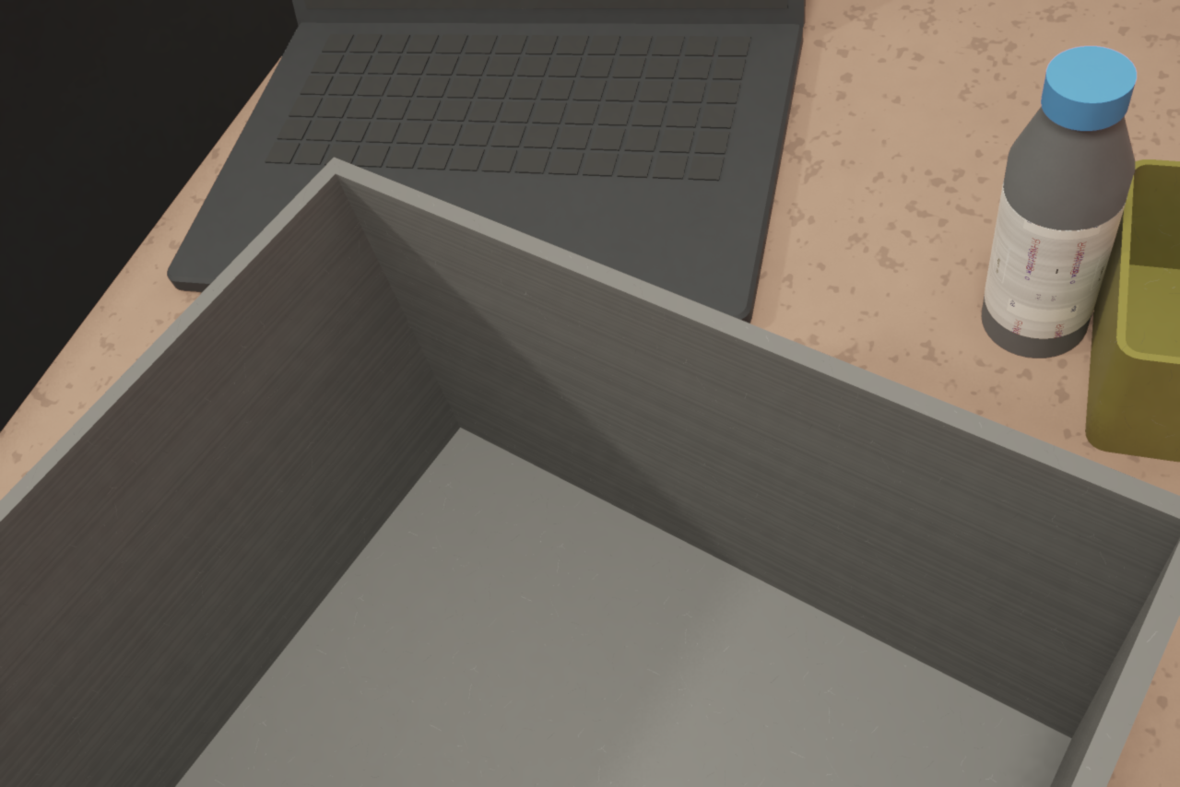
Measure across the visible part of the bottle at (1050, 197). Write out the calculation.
Actual size: about 4.5 cm
Endpoints: (1003, 184), (1120, 218)
Apparent size = sqrt((1120 - 1003)^2 + (218 - 184)^2) = 122 px
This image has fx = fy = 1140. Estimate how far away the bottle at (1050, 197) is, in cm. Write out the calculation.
Depth = focal length * actual size / apparent size = 1140 * 4.5 / 122 = 42.0 cm
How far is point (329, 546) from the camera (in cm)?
48.7
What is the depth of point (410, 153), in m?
0.638
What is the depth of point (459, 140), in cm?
63.8
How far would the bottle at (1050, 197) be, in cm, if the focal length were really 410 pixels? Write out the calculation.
Depth = focal length * actual size / apparent size = 410 * 4.5 / 122 = 15.1 cm
